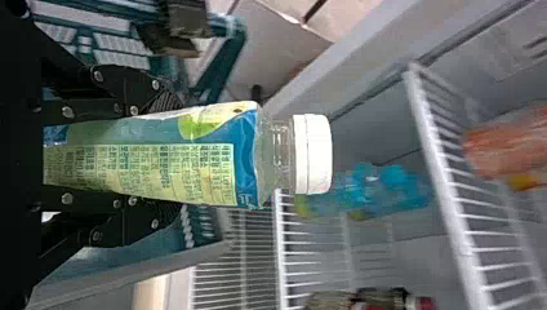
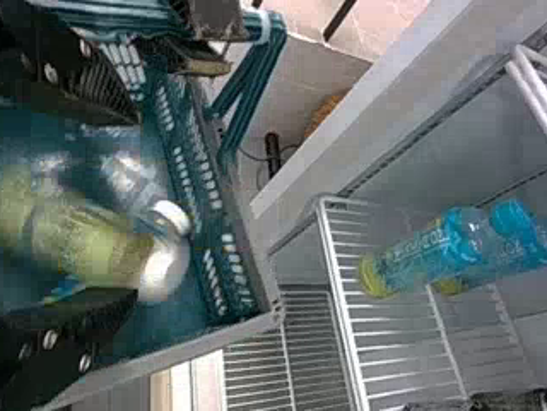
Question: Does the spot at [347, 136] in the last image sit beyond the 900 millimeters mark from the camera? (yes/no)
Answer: No.

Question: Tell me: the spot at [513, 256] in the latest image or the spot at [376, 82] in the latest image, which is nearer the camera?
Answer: spot at [376, 82] in the latest image

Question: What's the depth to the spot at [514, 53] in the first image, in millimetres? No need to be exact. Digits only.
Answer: 356

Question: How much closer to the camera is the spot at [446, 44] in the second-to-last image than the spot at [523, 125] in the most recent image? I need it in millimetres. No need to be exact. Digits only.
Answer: 115

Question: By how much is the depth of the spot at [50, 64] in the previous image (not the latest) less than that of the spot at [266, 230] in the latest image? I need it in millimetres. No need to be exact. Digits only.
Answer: 525

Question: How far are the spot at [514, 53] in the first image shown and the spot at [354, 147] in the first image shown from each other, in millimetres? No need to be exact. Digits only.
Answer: 311

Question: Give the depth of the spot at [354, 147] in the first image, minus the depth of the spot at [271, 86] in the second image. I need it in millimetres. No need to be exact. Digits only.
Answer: -747

